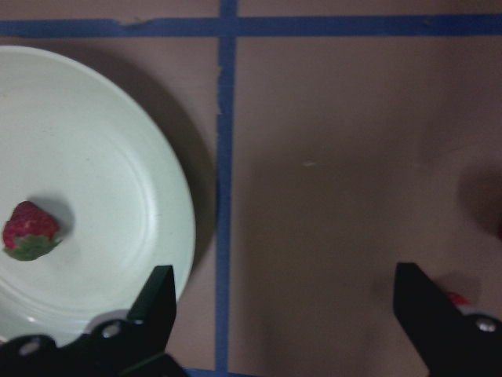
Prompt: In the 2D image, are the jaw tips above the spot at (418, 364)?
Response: Yes.

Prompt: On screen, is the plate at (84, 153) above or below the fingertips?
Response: Above.

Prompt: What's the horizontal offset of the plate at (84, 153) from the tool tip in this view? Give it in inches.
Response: Left: 4.0 inches.

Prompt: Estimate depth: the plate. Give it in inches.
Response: ~7.5 inches.

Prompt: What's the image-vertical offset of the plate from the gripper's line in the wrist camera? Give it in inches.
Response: Up: 1.9 inches.

